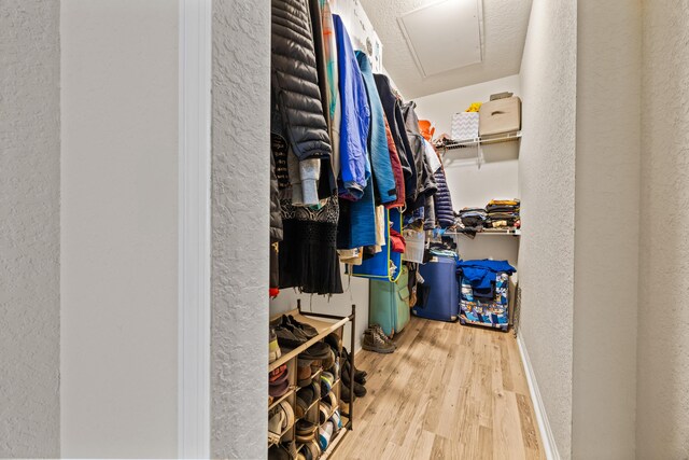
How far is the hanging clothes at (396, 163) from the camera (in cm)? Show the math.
Opposite edges: (386, 117), (388, 209)
True size parallel to the image plane ~ 35.9 cm
Apparent size = sqrt((388 - 386)**2 + (209 - 117)**2) = 92 px
Focal length ~ 270 px
Distance from the camera = focal length * true size / apparent size = 270 * 35.9 / 92 = 105.4 cm
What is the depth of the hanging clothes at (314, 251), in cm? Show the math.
Opposite edges: (329, 197), (334, 294)
True size parallel to the image plane ~ 30.0 cm
Apparent size = sqrt((334 - 329)**2 + (294 - 197)**2) = 97 px
Distance from the camera = focal length * true size / apparent size = 270 * 30.0 / 97 = 83.5 cm
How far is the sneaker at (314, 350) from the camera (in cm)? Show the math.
Opposite edges: (301, 353), (332, 353)
True size parallel to the image plane ~ 12.7 cm
Apparent size = 332 - 301 = 31 px
Distance from the camera = focal length * true size / apparent size = 270 * 12.7 / 31 = 110.6 cm
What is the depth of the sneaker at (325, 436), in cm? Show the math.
Opposite edges: (327, 421), (323, 452)
True size parallel to the image plane ~ 13.1 cm
Apparent size = sqrt((327 - 323)**2 + (452 - 421)**2) = 31 px
Distance from the camera = focal length * true size / apparent size = 270 * 13.1 / 31 = 114.1 cm
